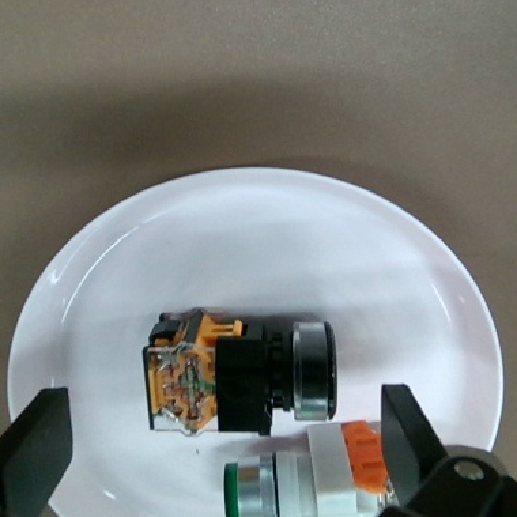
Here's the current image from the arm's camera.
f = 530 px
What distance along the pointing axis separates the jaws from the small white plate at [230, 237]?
3.7 cm.
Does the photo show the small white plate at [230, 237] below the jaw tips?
No.
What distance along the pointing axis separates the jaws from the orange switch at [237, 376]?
1.7 cm.
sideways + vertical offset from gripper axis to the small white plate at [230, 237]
Right 0.0 cm; up 4.3 cm.
